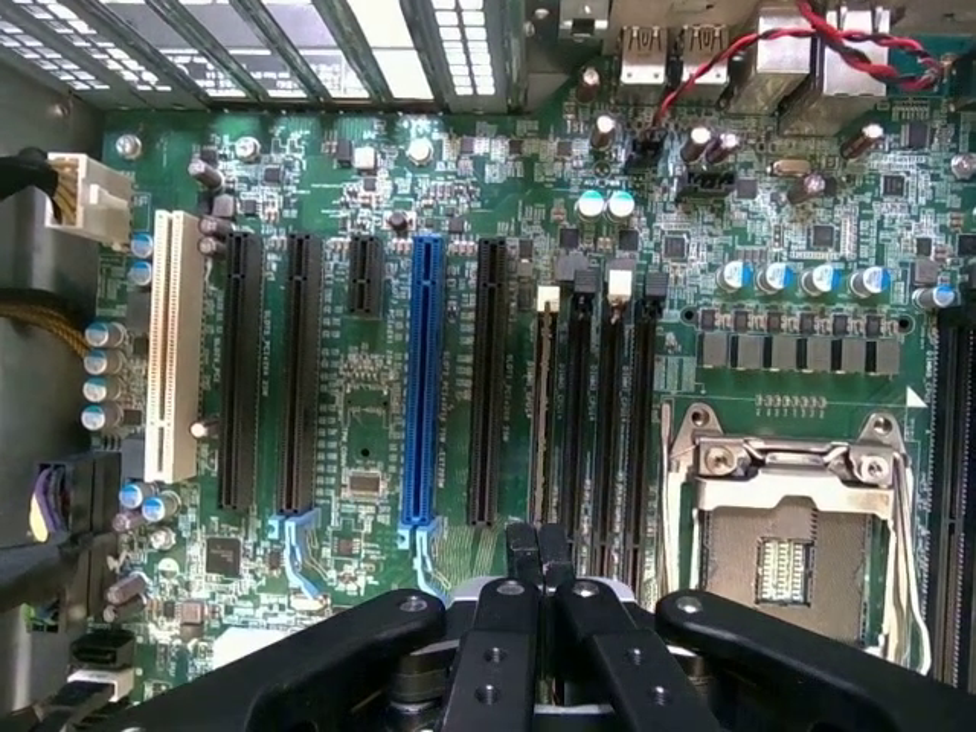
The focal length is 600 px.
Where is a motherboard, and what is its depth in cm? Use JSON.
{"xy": [415, 334], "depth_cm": 18.6}
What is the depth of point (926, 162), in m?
0.185
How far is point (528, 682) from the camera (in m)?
0.079
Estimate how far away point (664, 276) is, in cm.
17.2
